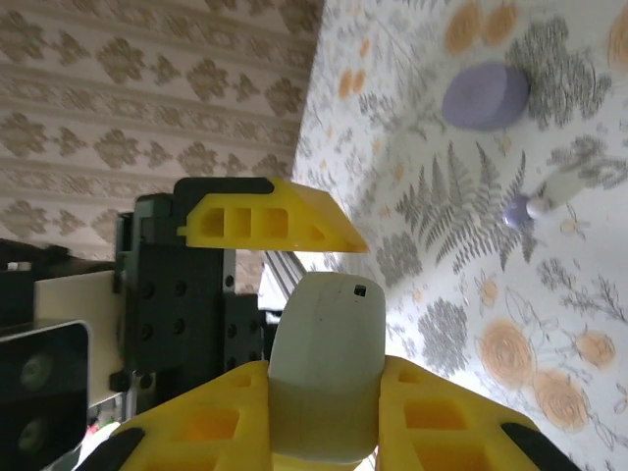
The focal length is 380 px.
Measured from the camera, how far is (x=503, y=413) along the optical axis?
65 mm

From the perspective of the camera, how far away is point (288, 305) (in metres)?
0.092

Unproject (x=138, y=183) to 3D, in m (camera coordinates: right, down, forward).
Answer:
(-0.319, -0.093, 0.682)

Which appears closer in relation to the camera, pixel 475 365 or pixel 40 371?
pixel 40 371

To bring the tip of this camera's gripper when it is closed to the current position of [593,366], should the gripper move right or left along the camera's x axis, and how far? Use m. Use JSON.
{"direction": "right", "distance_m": 0.144}

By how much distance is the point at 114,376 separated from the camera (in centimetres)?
15.2

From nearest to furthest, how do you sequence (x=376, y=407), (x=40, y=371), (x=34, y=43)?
1. (x=376, y=407)
2. (x=40, y=371)
3. (x=34, y=43)

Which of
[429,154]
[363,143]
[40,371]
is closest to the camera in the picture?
[40,371]

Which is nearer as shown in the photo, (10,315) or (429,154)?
(10,315)

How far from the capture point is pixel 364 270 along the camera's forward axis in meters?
0.425

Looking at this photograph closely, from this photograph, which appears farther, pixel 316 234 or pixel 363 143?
pixel 363 143

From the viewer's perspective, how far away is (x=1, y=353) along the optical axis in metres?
0.098

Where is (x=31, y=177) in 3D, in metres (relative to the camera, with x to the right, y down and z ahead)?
(-0.469, -0.096, 0.624)

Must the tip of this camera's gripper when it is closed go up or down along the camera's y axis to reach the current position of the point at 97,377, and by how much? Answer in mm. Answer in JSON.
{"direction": "down", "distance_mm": 19}

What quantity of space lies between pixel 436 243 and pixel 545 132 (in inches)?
4.64

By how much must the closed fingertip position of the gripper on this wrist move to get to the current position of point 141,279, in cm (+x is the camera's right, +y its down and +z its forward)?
(-6.8, -1.9, 5.2)

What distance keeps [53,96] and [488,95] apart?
0.642 meters

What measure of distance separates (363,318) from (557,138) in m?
0.205

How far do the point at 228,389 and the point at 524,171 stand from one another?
0.239 metres

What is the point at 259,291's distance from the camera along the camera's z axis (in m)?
0.825

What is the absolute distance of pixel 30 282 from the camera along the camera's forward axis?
0.118 m

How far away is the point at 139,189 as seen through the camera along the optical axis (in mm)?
687

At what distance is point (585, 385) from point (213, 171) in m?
0.648

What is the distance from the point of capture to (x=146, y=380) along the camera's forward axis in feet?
0.491

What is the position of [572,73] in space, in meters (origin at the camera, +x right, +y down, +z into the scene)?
(0.149, -0.094, 0.220)

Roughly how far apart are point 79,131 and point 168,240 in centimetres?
61.0

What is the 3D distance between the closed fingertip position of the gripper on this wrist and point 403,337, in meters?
0.274
